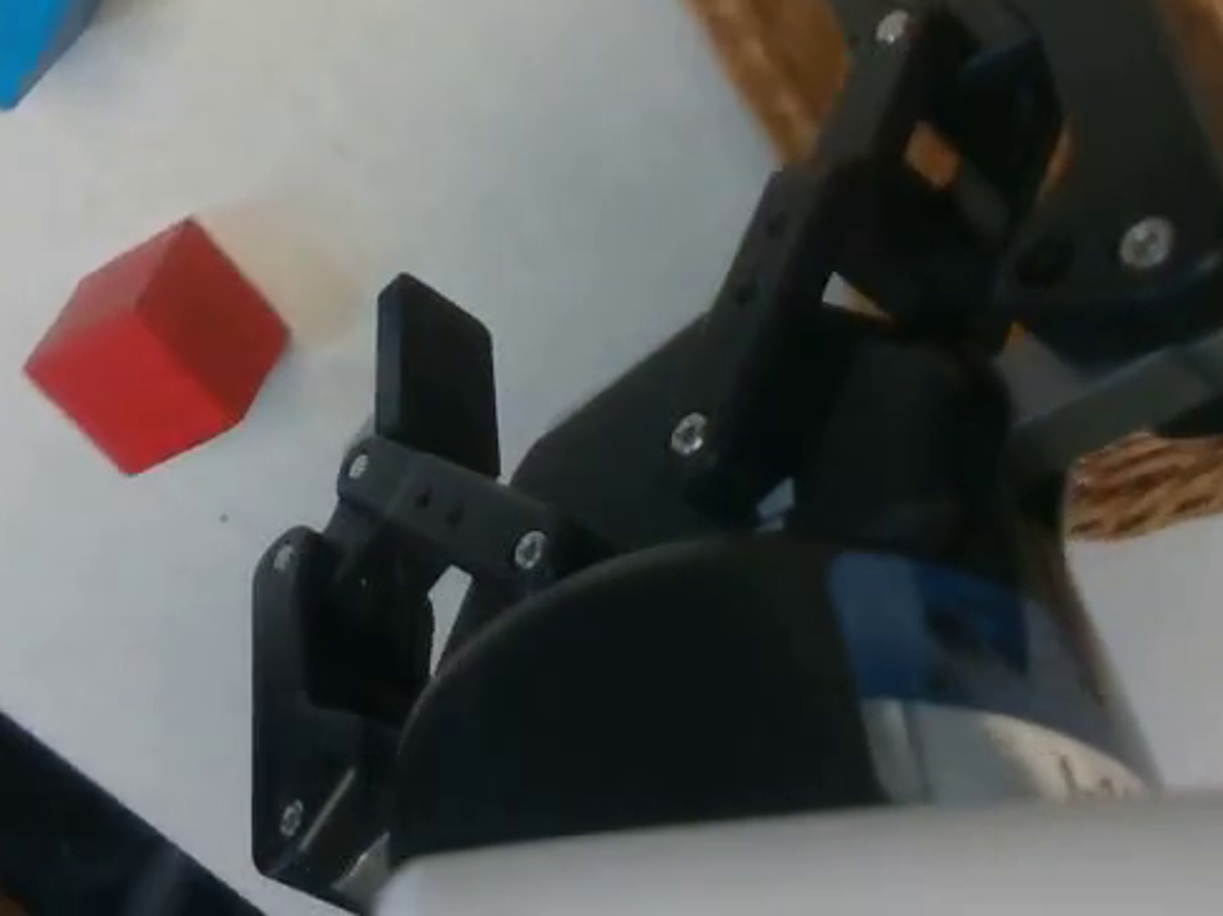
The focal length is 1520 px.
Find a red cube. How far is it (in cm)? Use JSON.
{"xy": [164, 348], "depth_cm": 43.4}
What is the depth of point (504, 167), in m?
0.430
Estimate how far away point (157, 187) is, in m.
0.462
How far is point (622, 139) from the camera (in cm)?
41.7
